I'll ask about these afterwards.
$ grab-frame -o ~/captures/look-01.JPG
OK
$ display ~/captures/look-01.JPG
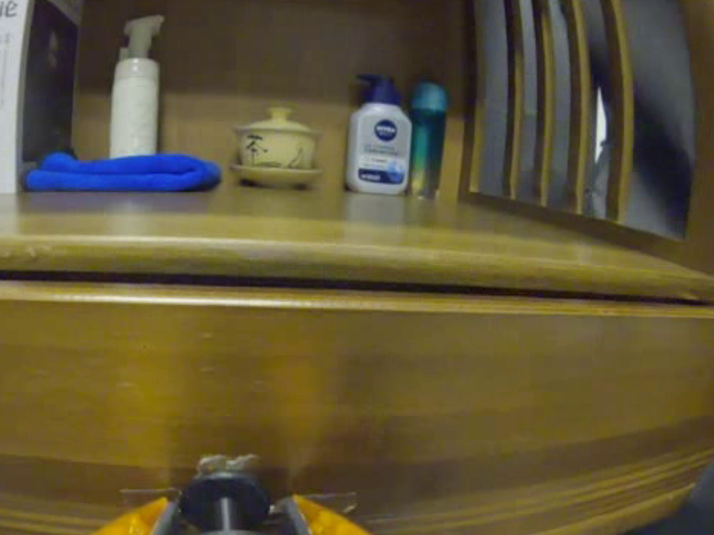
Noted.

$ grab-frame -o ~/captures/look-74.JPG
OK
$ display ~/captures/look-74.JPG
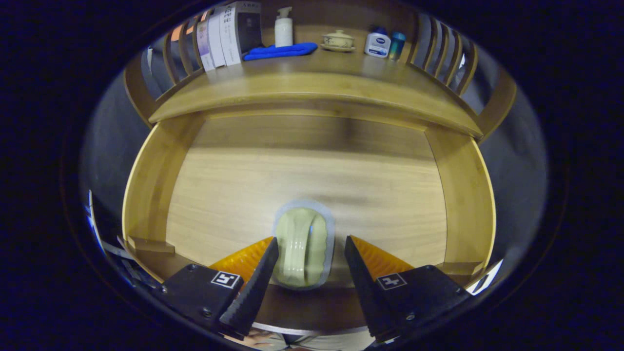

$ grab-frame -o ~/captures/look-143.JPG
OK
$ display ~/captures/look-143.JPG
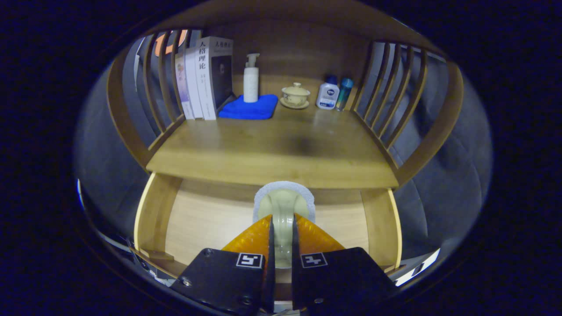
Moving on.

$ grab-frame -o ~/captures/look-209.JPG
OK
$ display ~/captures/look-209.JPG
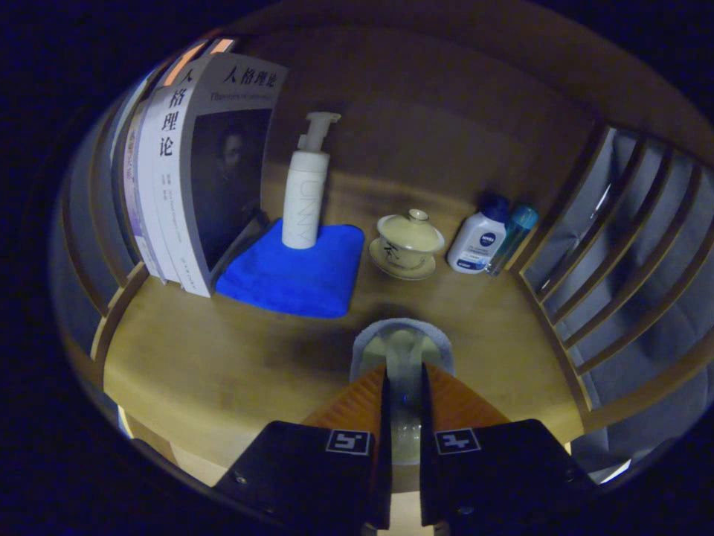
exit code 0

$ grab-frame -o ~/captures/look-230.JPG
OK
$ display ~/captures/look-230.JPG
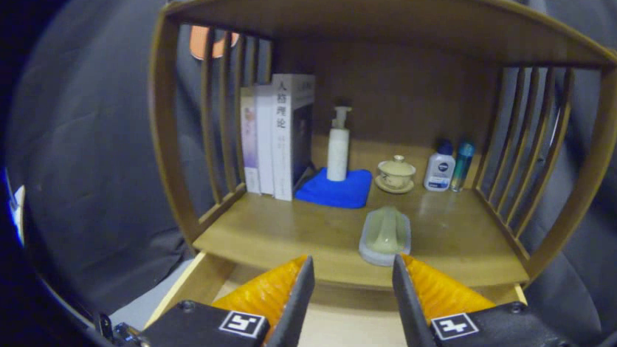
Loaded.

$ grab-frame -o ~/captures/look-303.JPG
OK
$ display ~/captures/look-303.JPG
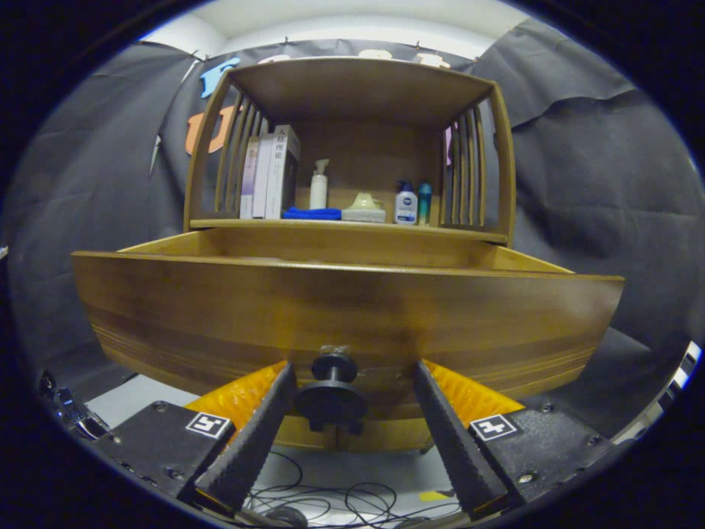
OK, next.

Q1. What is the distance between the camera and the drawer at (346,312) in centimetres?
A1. 12.1

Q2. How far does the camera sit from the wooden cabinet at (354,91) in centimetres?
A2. 43.5

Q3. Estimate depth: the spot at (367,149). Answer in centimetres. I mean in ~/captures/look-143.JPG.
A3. 28.7

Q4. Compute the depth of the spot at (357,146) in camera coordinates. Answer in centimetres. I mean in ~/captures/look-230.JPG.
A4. 54.4

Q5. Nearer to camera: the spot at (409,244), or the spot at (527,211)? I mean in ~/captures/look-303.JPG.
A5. spot at (409,244)

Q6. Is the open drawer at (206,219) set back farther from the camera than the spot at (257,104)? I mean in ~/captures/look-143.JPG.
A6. No

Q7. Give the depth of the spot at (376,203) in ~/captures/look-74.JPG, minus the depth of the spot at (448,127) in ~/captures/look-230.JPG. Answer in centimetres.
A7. -25.6

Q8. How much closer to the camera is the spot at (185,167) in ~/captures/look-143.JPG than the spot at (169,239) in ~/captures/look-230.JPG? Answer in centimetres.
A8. 87.9

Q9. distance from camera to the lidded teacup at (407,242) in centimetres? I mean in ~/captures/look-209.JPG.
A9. 24.4

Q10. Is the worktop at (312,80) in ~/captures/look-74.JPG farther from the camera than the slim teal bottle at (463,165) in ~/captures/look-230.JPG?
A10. No

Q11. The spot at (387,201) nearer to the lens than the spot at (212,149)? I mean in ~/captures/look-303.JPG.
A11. Yes

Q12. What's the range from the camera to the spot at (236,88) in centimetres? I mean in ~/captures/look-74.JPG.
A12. 13.9

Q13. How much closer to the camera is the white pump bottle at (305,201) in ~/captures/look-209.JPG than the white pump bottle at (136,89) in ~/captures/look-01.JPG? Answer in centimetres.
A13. 13.6

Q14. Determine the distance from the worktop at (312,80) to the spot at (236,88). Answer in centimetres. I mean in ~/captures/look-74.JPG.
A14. 9.2

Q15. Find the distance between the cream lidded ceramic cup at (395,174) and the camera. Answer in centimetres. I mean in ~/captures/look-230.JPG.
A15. 46.0

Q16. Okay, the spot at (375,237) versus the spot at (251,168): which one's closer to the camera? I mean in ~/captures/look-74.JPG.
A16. spot at (375,237)

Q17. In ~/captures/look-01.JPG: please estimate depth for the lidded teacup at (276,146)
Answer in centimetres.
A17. 40.6

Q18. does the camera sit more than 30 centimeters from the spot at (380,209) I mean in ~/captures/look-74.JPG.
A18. No

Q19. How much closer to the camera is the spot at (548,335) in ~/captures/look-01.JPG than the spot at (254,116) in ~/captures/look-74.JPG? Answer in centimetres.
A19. 11.6

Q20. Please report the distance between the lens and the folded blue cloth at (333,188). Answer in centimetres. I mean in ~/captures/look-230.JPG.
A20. 47.9

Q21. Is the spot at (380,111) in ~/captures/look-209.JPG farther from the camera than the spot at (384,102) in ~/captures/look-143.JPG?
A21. No

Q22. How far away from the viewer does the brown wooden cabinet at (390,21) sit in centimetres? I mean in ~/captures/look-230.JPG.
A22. 25.8

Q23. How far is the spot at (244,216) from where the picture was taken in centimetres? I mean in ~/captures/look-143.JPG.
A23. 27.0

